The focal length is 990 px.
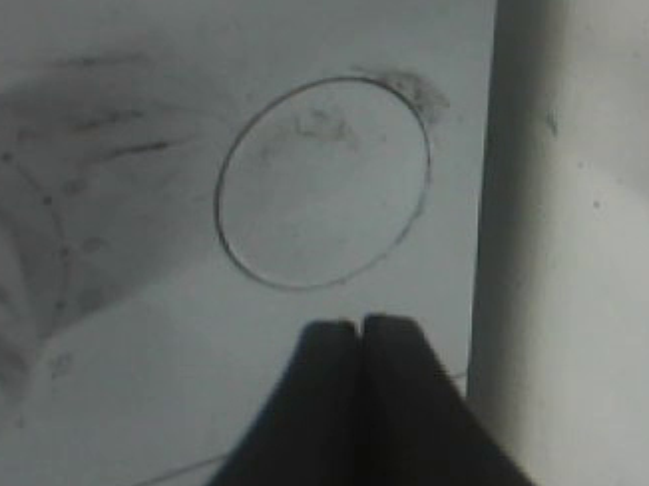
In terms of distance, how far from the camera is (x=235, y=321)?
0.155 meters

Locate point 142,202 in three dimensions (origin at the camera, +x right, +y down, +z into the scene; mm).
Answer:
(-25, -6, 138)

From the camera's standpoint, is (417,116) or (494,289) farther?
(494,289)

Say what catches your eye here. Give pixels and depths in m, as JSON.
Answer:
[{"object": "flat round button", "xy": [325, 184], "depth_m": 0.149}]

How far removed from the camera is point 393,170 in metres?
0.153

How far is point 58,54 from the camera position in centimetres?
12.3

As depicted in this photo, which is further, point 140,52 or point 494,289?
point 494,289

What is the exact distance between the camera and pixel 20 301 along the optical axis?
12.1 cm

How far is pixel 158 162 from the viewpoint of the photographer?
136 mm

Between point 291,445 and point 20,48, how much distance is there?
0.062m

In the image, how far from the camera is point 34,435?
150mm

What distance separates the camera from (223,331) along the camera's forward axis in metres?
0.155

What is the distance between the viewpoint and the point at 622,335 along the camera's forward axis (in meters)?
0.168

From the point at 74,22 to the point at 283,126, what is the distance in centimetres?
3.3

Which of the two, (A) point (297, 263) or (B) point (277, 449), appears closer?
(B) point (277, 449)

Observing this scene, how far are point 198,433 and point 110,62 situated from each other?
2.56 inches

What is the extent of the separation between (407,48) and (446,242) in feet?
0.120

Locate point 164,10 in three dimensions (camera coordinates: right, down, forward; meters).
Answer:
(-0.021, -0.030, 0.126)
